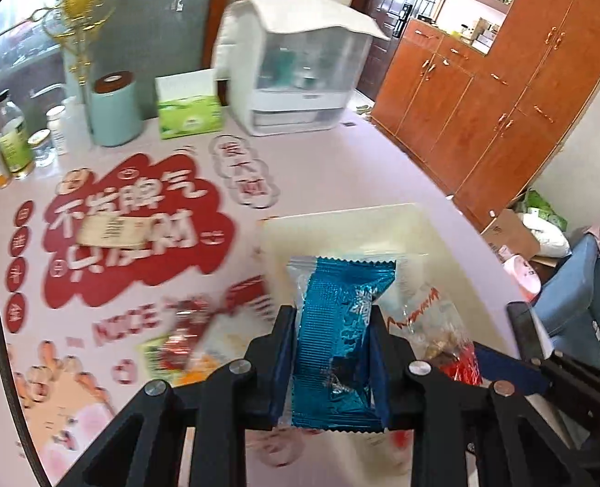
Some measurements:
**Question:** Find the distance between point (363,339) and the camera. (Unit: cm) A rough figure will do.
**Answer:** 10 centimeters

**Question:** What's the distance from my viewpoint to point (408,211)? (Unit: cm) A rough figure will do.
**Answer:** 39 centimeters

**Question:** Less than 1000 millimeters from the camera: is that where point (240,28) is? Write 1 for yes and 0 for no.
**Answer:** 1

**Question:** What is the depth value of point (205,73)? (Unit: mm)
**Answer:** 489 millimeters

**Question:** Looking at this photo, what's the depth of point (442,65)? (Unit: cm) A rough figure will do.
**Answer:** 146 centimeters

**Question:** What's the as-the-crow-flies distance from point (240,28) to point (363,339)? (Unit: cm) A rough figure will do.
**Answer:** 57 centimeters

